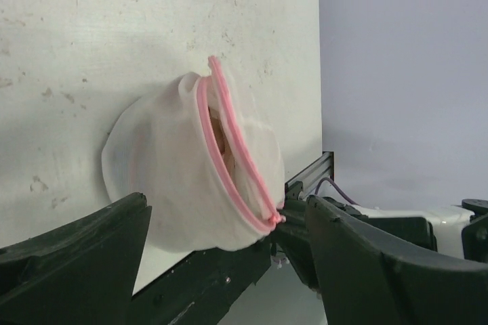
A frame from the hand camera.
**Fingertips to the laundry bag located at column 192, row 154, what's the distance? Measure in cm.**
approx 5.9 centimetres

